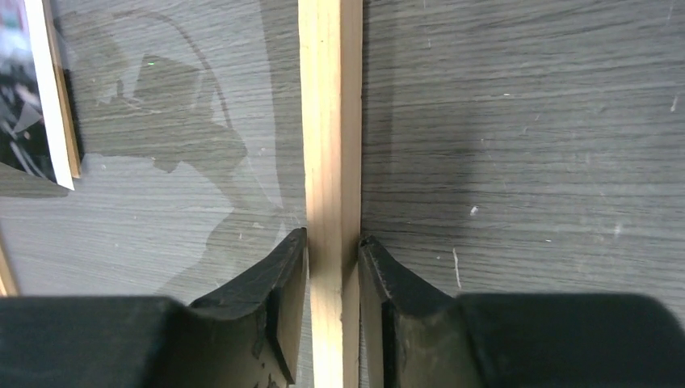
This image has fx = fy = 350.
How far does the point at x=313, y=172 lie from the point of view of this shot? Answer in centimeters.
12.7 centimeters

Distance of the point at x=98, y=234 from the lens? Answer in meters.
0.231 meters

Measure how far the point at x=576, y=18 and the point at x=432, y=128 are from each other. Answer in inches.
2.0 inches

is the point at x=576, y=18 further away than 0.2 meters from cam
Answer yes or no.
No

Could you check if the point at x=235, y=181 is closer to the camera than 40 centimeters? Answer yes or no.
Yes

